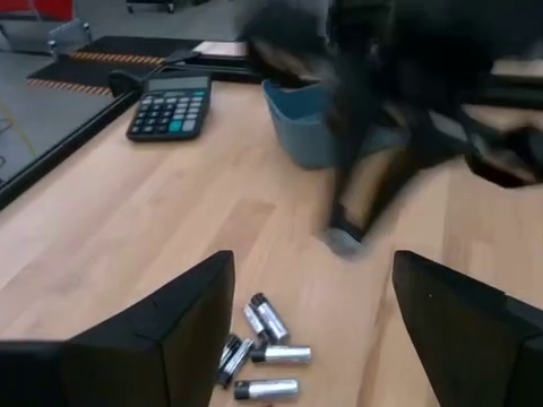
**How far forward along the tool axis does the silver-and-black battery near [268, 314] sit relative to the gripper's fingertips (millimetres)? Number only.**
176

**Report the horizontal and vertical correction that brings the gripper in line with the silver-and-black battery near [268, 314]. I need it in millimetres. Number only. Count right and up as positive.**
[-23, -144]

**Where does the small battery near [250, 389] sit laterally compared with the fingertips (millimetres)? Number only. Use signs: + is right.**
-35

**Homework: given the wrist camera view, must the robot's hand move up or down to point directly at the small battery near [250, 389]?**
down

